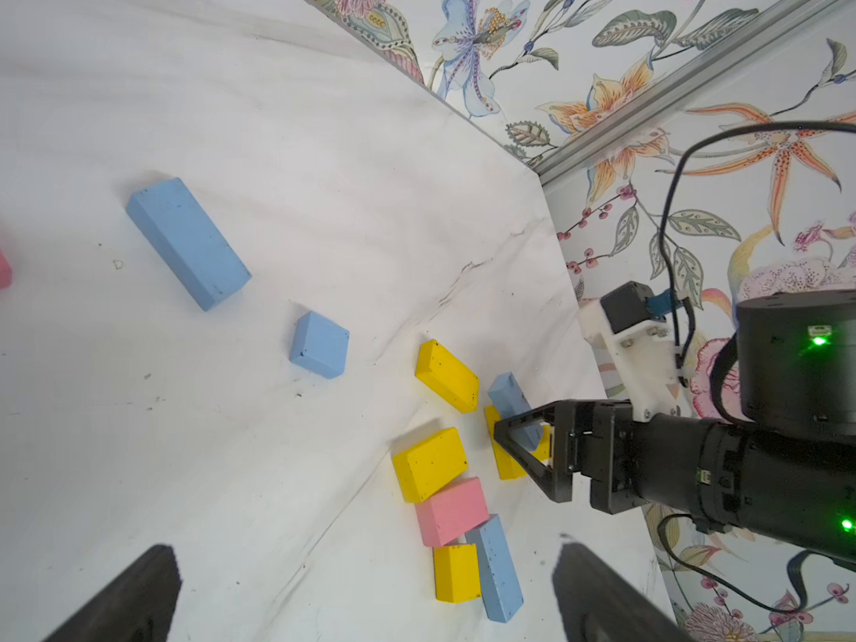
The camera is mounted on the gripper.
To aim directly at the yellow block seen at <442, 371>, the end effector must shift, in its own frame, down.
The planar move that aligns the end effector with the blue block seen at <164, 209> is 10 cm left and 6 cm up.
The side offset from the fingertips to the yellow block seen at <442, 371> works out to 6 cm right.
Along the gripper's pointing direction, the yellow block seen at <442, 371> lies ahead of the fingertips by 20 cm.
